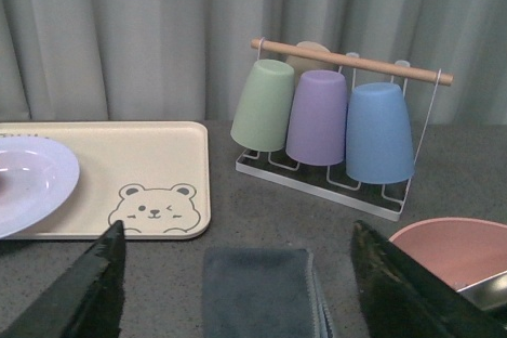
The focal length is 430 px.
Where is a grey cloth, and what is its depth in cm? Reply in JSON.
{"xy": [265, 312], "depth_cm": 42.1}
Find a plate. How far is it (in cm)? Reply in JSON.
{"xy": [37, 177], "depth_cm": 63.0}
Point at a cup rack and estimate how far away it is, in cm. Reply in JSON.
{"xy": [330, 183], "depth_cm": 60.0}
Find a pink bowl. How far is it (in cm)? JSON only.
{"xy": [465, 250], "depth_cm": 41.2}
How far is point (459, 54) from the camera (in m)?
0.714
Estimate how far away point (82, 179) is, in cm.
62.9
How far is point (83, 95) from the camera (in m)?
0.753
